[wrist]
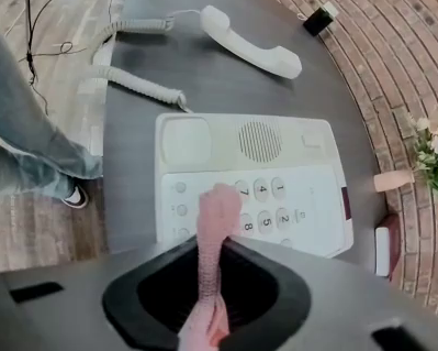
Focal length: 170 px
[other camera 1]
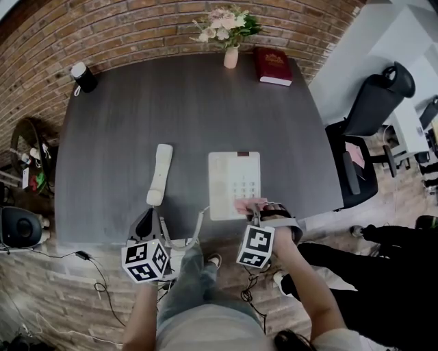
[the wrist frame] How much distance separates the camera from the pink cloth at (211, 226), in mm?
97 mm.
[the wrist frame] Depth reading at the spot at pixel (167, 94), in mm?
152 mm.
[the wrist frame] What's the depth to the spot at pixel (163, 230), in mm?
123 mm.
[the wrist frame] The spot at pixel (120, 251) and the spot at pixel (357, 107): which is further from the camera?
The spot at pixel (357, 107).
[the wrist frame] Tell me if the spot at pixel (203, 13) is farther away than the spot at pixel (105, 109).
Yes.
